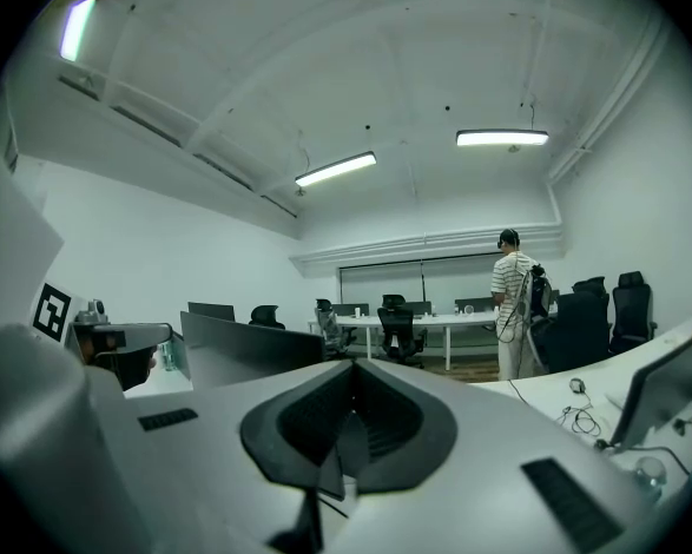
Which of point (294,226) or point (399,182) is the shorter distance from the camera?
(a) point (399,182)
(b) point (294,226)
a
what depth is point (261,173) at
(a) 2.84 metres
(b) 5.00 metres
a
How far does the camera sit from point (323,153)?
(a) 2.52 metres
(b) 5.16 metres
a
Tell me the distance from the viewpoint to point (403,229).
(a) 1.59 metres
(b) 1.11 metres
(c) 3.24 metres
(d) 2.27 metres
c
